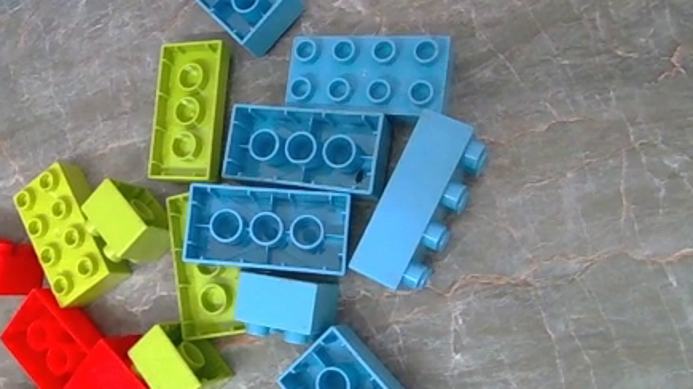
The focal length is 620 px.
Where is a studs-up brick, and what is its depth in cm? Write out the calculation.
Location: (78, 267)
Edge pixels: (40, 175), (99, 296)
Size in pixels = √((99 − 40)² + (296 − 175)²) = 135 px
Physical size ≈ 6.5 cm
Depth = focal length × physical size / size in pixels = 620 × 6.5 / 135 = 29.9 cm
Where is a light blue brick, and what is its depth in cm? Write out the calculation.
Location: (426, 190)
Edge pixels: (382, 284), (461, 124)
Size in pixels = √((461 − 382)² + (284 − 124)²) = 178 px
Physical size ≈ 6.2 cm
Depth = focal length × physical size / size in pixels = 620 × 6.2 / 178 = 21.6 cm
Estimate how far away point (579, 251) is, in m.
0.225
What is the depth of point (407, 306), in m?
0.247
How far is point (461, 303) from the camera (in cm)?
23.9
